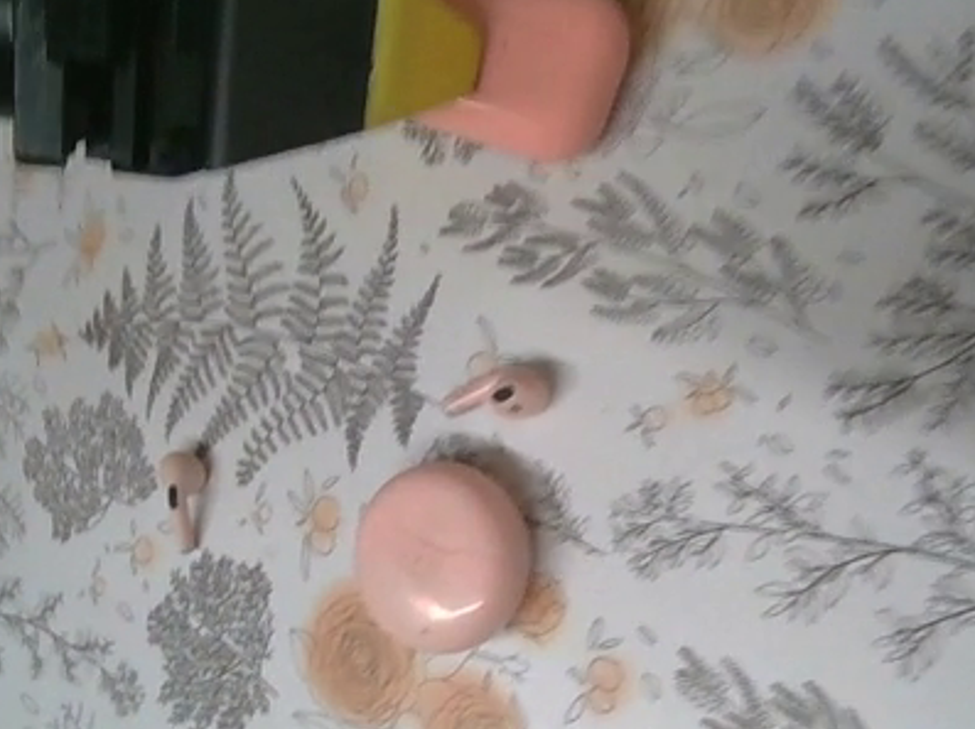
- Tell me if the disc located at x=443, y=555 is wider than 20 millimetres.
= yes
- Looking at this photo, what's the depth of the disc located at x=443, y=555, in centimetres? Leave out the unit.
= 24.2
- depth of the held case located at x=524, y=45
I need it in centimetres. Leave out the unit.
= 23.7
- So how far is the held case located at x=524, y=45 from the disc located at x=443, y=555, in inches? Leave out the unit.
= 5.1
